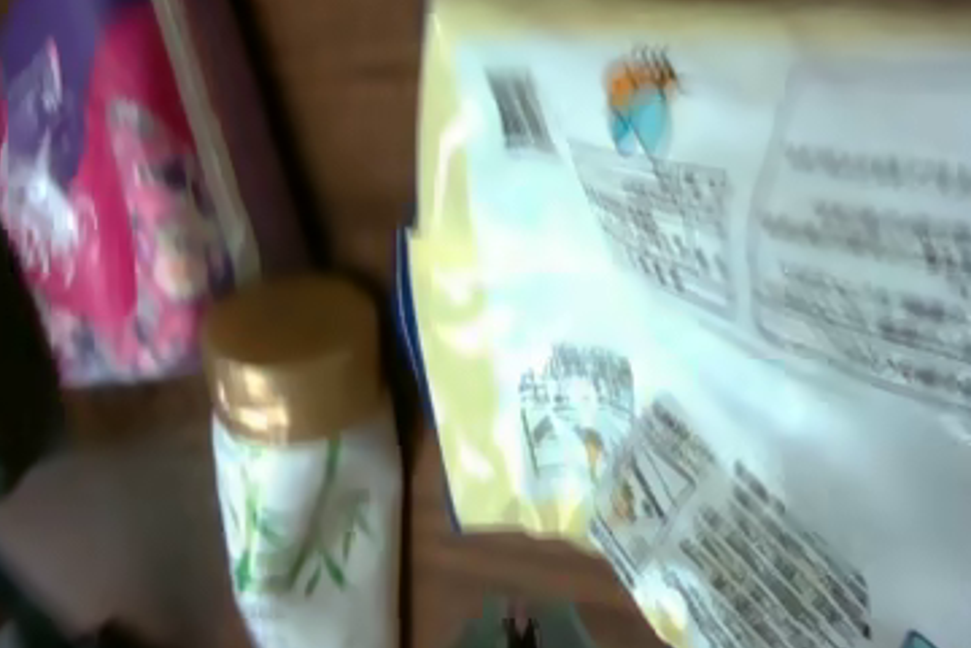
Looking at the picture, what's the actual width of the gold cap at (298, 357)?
My estimate is 4.6cm.
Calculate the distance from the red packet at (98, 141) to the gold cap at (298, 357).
They're about 8.3cm apart.
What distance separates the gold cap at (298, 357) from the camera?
Roughly 22.8cm from the viewpoint.
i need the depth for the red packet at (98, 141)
Roughly 23.9cm from the viewpoint.
